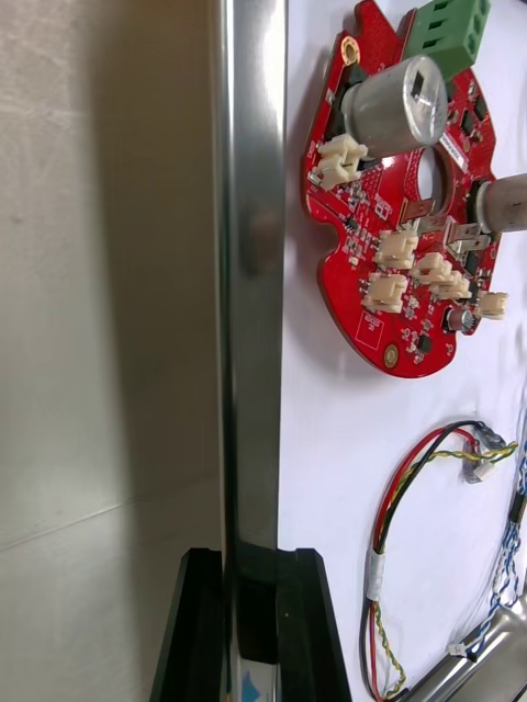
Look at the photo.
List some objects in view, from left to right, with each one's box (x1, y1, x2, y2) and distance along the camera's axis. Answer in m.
- red circuit board: [301, 0, 501, 378], 0.153 m
- shiny metal part: [307, 172, 322, 186], 0.115 m
- shiny metal part: [400, 199, 435, 230], 0.141 m
- shiny metal part: [418, 214, 455, 235], 0.150 m

